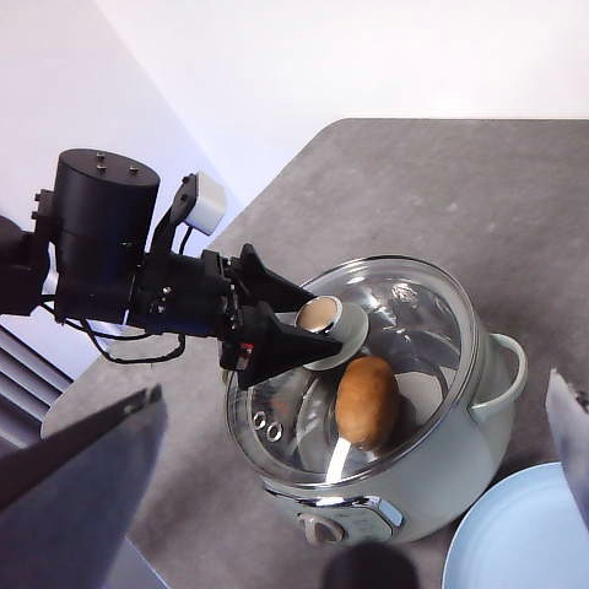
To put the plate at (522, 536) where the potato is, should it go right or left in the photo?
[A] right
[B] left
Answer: [B] left
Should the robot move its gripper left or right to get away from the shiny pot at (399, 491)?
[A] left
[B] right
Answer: [A] left
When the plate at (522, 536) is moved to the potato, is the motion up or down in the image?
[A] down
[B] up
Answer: [B] up
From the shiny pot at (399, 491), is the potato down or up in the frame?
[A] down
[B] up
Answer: [B] up
